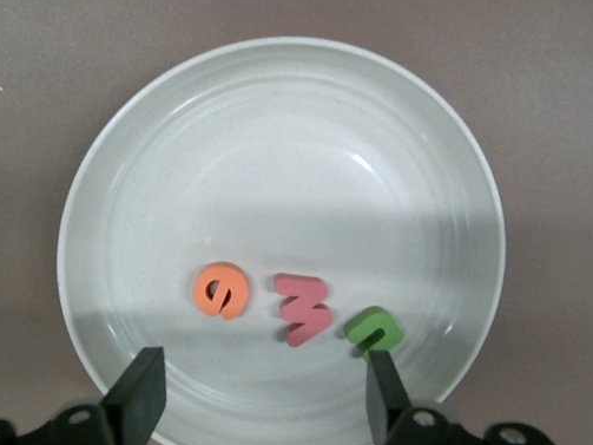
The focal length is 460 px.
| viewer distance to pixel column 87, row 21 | 19.6 centimeters |
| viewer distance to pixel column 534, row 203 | 23.6 centimeters |
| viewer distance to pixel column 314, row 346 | 22.9 centimeters |
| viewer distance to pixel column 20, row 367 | 22.0 centimeters |
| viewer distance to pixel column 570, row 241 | 24.3 centimeters |
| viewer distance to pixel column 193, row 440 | 21.9 centimeters |
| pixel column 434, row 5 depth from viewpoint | 21.3 centimeters |
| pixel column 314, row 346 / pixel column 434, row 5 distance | 17.5 centimeters |
